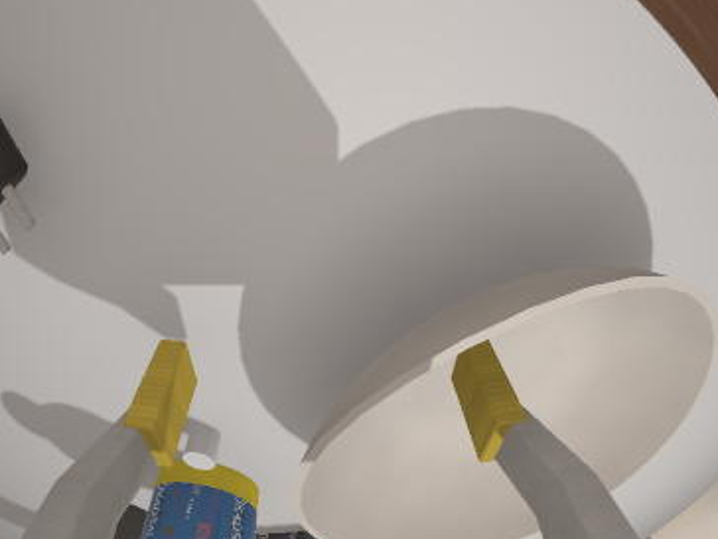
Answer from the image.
**From where this photo was taken, how far away is the surface at (576, 247)? Give it in cm. Round it.**
13 centimeters.

**From where this photo was taken, how far away is the bowl at (557, 368)? Give it in cm. Round it.**
16 centimeters.

**From where this photo was taken, how far away is the cap at (202, 447)? Give it in cm. Round it.**
15 centimeters.

**From where this photo was taken, how far away is the surface at (598, 154)? Give it in cm. Round it.**
11 centimeters.

**From where this photo was taken, how far away is the surface at (551, 54)? Give it in cm. Round it.**
9 centimeters.

